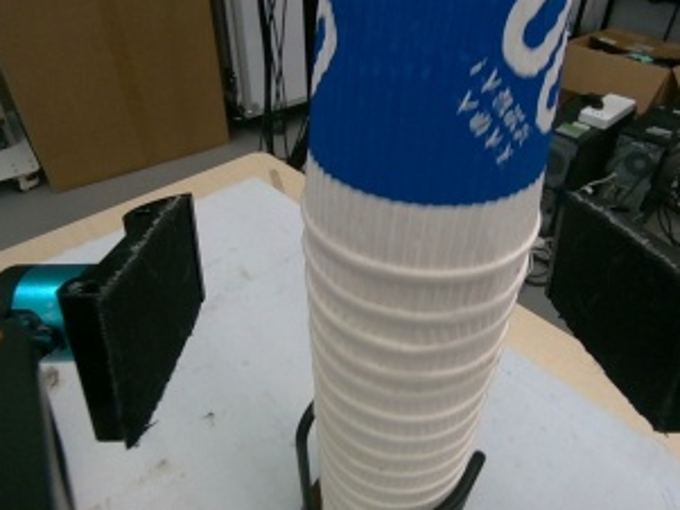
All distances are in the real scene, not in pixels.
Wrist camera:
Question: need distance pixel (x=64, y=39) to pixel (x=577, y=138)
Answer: 166.1 cm

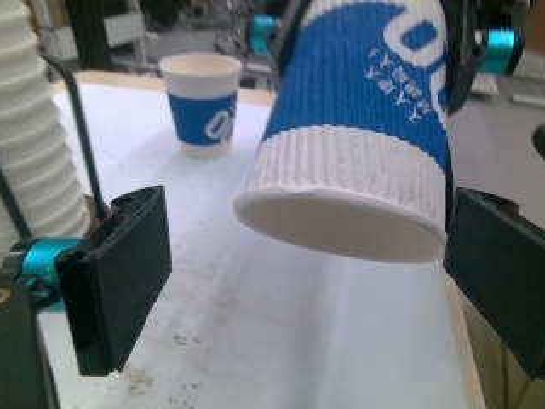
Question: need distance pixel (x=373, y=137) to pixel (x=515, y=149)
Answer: 223.5 cm

